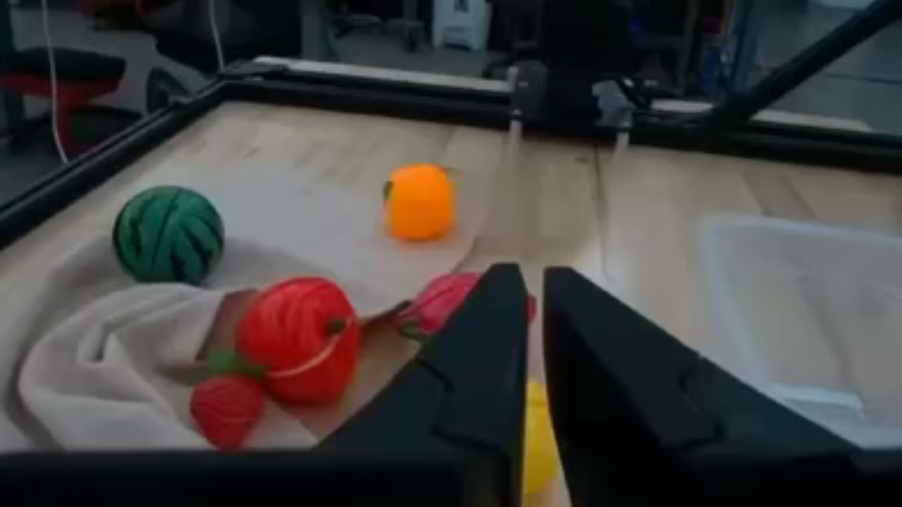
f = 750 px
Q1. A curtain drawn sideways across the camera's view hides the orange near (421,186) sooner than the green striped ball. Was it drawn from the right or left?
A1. right

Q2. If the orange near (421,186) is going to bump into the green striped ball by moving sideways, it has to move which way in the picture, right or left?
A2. left

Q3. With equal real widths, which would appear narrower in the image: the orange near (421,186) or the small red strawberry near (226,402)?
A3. the orange

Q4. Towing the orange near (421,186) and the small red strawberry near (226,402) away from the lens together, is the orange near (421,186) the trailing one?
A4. no

